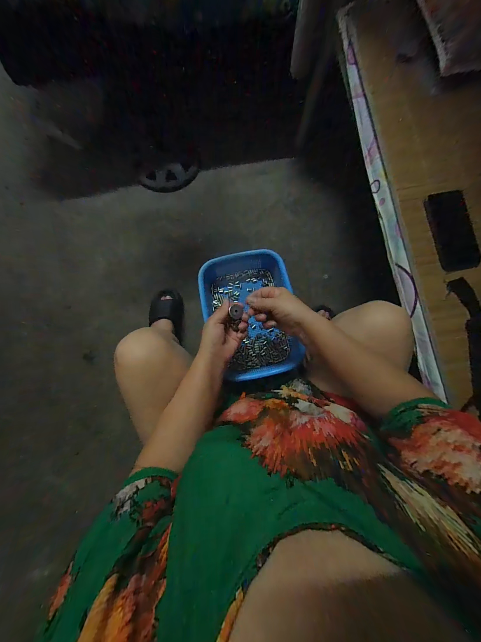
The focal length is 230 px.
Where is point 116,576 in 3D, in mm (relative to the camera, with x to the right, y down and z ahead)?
(-91, 188, 169)

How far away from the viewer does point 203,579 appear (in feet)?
0.506

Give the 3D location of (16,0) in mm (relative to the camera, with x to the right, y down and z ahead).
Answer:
(-564, -806, 578)

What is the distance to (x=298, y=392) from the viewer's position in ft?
1.618

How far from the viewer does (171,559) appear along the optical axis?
0.172 metres

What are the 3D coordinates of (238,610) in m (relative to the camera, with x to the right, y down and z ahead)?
(-0.001, 0.175, 0.138)

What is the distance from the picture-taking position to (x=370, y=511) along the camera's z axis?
0.174 meters

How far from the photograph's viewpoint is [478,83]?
0.488 metres

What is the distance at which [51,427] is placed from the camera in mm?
839

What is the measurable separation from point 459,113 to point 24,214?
4.590ft

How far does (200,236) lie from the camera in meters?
0.952

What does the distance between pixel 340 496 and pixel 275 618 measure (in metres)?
0.087

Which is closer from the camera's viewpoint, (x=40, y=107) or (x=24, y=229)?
(x=40, y=107)

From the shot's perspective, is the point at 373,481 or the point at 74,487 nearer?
the point at 373,481

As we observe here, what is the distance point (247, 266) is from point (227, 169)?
0.552 m

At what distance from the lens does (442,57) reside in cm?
52.6

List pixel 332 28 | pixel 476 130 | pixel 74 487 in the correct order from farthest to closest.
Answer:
pixel 74 487, pixel 332 28, pixel 476 130

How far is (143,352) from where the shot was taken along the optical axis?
37.8 cm

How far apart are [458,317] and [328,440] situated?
1.423 feet

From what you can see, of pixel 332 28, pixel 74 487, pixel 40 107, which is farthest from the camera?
pixel 74 487

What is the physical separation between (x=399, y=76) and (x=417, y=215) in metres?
0.358

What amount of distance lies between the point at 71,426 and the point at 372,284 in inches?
47.79

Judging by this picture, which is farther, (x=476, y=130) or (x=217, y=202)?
(x=217, y=202)
